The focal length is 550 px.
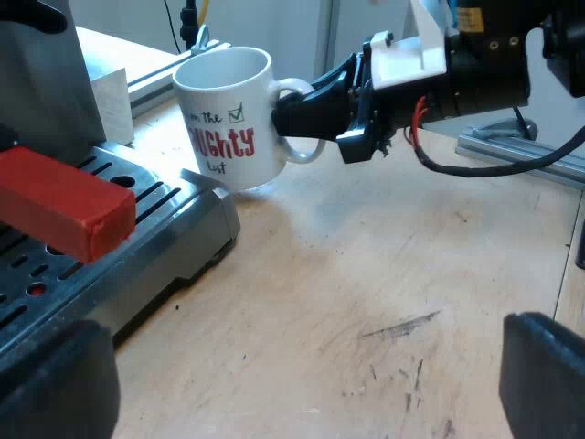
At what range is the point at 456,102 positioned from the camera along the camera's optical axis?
372 mm

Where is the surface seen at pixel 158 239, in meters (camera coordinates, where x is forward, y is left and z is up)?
(0.364, 0.093, -0.004)

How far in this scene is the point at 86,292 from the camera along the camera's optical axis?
32.1cm

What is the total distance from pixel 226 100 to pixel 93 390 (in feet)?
1.10

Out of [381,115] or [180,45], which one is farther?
[180,45]

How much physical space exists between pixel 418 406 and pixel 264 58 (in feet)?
0.95

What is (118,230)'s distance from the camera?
16.1 centimetres

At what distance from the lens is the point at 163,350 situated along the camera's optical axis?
0.36 meters

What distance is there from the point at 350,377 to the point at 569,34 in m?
0.25

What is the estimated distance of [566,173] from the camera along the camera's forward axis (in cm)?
57.8

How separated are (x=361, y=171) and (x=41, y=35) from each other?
0.31 meters

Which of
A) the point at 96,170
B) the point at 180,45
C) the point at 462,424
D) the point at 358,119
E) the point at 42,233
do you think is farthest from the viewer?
the point at 180,45

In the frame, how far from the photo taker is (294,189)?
0.53 meters

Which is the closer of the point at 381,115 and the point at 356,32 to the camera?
the point at 381,115

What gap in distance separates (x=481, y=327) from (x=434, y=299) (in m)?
0.04

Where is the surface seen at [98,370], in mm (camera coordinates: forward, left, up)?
(110, 40, -27)

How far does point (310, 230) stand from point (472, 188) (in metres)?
0.18

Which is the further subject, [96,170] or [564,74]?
[96,170]

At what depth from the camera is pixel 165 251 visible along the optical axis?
36.5 cm

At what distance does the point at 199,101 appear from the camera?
41.9 cm

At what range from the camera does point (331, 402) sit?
1.117 feet

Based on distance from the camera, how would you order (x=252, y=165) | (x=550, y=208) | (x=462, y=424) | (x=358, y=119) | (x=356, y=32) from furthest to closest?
(x=356, y=32)
(x=550, y=208)
(x=252, y=165)
(x=358, y=119)
(x=462, y=424)

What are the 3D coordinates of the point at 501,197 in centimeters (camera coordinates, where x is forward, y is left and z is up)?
(54.7, -19.8, 3.6)
